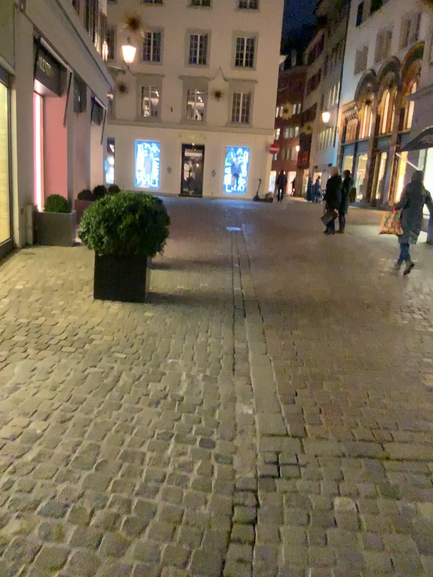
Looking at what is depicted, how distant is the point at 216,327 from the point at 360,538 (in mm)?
2533

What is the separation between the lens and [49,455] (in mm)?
2131

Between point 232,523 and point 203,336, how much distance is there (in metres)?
2.17

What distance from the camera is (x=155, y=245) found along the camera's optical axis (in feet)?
15.5

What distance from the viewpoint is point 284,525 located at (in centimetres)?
187

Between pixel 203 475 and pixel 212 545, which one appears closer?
pixel 212 545

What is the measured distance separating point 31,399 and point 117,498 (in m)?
0.95

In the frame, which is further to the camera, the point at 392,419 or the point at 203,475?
the point at 392,419

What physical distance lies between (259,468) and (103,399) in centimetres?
98

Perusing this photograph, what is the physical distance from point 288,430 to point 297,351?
121 centimetres

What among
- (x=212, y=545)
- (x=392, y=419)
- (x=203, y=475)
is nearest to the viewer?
(x=212, y=545)

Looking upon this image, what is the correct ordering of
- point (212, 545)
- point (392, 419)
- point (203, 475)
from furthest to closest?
point (392, 419) > point (203, 475) > point (212, 545)

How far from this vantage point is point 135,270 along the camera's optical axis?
4.61 metres

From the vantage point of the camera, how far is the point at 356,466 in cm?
227

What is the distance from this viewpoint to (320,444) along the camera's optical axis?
2.45 metres

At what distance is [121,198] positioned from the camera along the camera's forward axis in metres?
4.49

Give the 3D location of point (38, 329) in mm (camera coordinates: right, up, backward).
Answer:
(-1359, -360, -3688)

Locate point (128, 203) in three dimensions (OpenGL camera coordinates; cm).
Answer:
(-81, 74, -446)

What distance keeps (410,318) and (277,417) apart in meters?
2.60

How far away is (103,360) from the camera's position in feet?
10.6

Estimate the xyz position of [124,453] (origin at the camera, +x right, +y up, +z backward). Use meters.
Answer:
(-0.42, -0.79, -2.21)

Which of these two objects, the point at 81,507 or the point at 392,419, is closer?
the point at 81,507

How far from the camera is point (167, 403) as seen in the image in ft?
8.99
